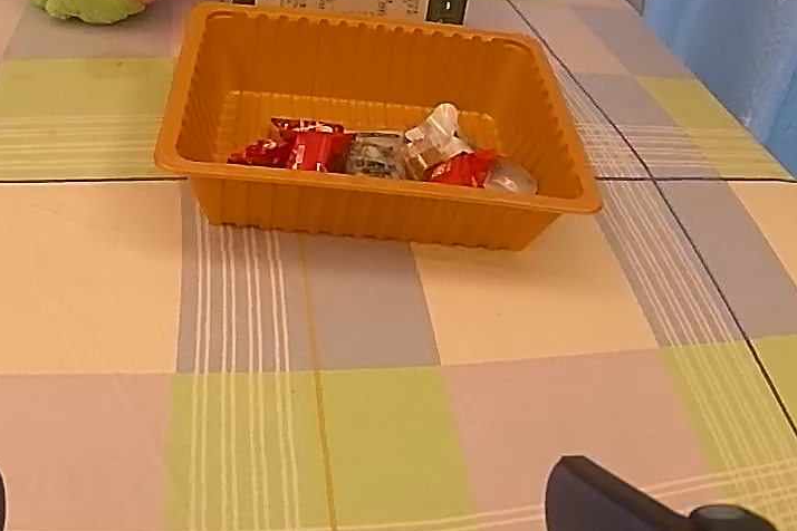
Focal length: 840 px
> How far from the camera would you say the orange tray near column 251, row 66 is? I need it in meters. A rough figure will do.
0.64 m
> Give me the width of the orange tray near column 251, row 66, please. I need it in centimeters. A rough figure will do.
27 cm
